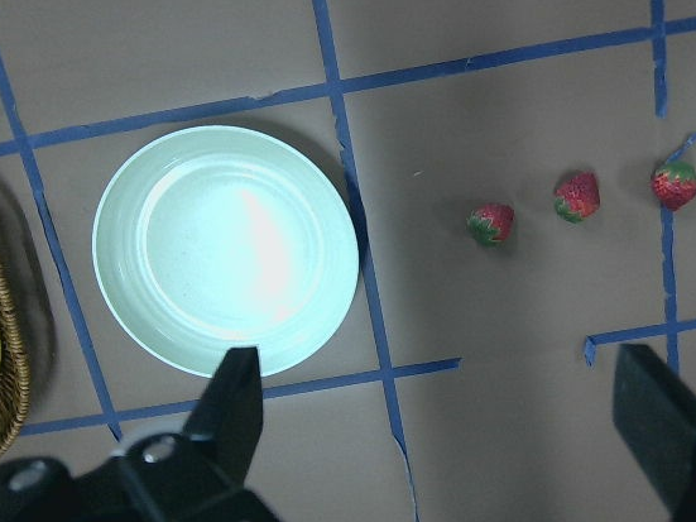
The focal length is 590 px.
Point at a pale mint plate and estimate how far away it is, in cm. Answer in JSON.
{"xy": [225, 238], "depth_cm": 45.6}
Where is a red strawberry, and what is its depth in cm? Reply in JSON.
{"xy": [675, 182], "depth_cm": 43.0}
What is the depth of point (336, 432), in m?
0.509
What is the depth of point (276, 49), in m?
0.424
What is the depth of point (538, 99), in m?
0.437
